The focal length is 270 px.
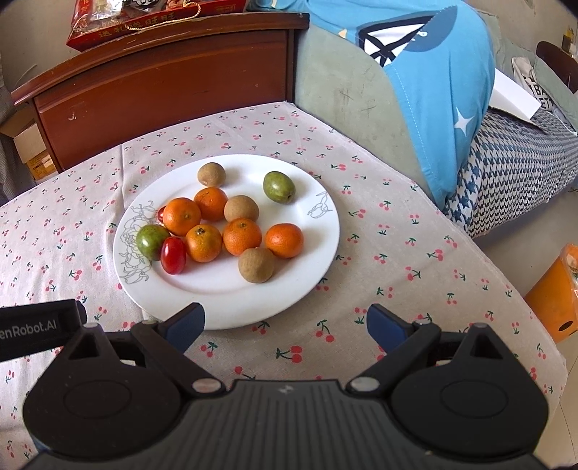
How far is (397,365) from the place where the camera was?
6.2 centimetres

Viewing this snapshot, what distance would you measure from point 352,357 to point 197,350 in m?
0.106

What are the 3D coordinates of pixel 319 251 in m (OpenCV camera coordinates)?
(0.027, 0.007, 0.211)

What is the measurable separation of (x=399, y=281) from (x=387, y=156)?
16.2cm

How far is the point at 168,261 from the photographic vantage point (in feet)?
0.624

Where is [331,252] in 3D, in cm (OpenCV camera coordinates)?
(3.6, 0.7, 20.8)

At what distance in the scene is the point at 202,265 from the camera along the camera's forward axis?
209 millimetres

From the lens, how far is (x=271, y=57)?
0.369m

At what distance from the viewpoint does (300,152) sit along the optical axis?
32.5 centimetres

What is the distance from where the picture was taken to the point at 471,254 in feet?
0.727

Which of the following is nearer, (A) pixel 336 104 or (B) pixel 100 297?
(B) pixel 100 297

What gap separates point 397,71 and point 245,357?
29.3 centimetres

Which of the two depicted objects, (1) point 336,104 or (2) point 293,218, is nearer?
(2) point 293,218

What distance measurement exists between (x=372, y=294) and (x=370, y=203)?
0.346 ft

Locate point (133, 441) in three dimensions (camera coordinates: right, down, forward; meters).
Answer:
(-0.028, 0.037, 0.034)

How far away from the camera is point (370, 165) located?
0.989 ft

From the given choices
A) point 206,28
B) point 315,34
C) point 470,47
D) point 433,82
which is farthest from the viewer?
point 315,34

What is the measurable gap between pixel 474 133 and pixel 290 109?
0.949ft

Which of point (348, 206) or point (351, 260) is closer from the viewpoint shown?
point (351, 260)

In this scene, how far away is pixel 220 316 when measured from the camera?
0.569 feet

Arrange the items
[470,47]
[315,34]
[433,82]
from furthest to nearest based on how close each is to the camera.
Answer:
[315,34], [433,82], [470,47]

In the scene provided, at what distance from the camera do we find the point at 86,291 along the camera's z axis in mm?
193

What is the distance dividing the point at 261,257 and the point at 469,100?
0.235 metres
